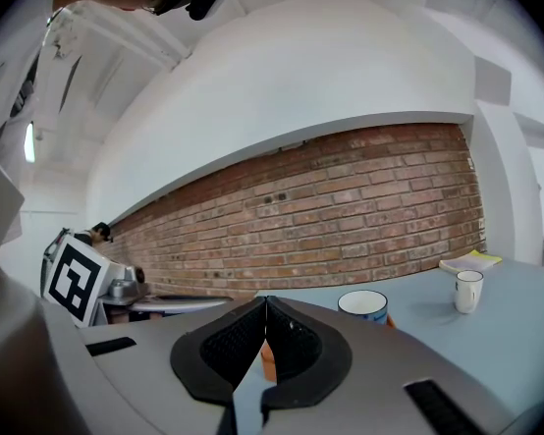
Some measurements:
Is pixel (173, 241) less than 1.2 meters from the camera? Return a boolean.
true

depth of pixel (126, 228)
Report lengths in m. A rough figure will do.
1.21 meters

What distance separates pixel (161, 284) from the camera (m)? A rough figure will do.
0.96 meters

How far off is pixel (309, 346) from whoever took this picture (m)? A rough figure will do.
0.06 meters

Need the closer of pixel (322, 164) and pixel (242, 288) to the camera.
pixel (322, 164)

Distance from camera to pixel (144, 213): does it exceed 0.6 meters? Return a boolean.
true

